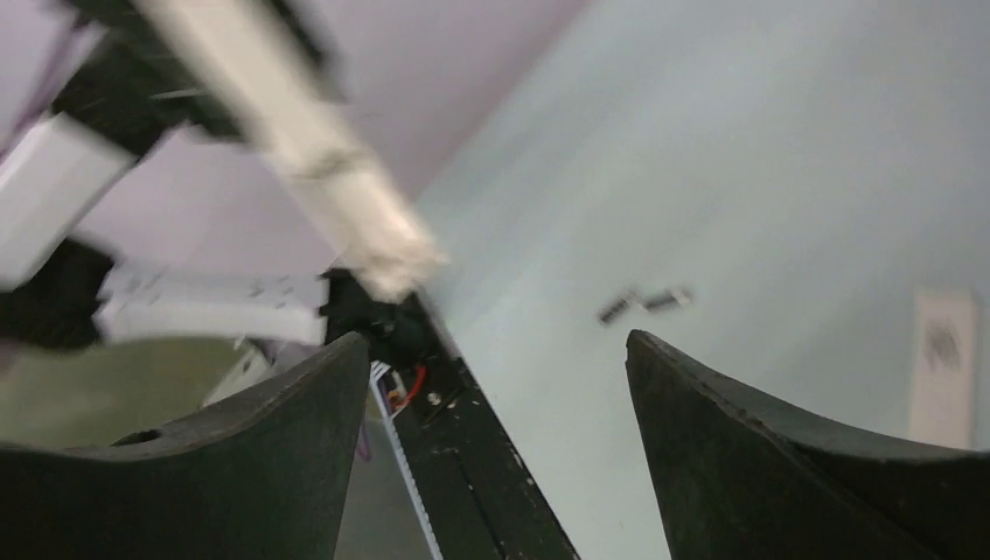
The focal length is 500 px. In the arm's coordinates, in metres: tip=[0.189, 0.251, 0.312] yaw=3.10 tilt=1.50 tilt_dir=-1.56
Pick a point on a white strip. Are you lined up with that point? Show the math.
White strip: at (947, 337)
Spot straight below the gripper: (755, 502)
Gap right in the image ≈ 0.143 m
Gap up in the image ≈ 0.083 m
Image right, in the arm's axes = (cos(yaw), sin(yaw)) = (cos(3.10), sin(3.10)) = (-0.999, 0.042)
Image up, in the arm's axes = (-sin(yaw), cos(yaw)) = (-0.042, -0.999)
Move = gap right × image right + gap up × image up = 0.143 × (-0.999, 0.042) + 0.083 × (-0.042, -0.999) = (-0.146, -0.077) m
New position = tip + move = (0.189, 0.251) + (-0.146, -0.077) = (0.043, 0.174) m
Length of the move = √((-0.146)² + (-0.077)²) = 0.165 m
Lined up (within 0.02 m)? 0.165 ≥ 0.02, so no
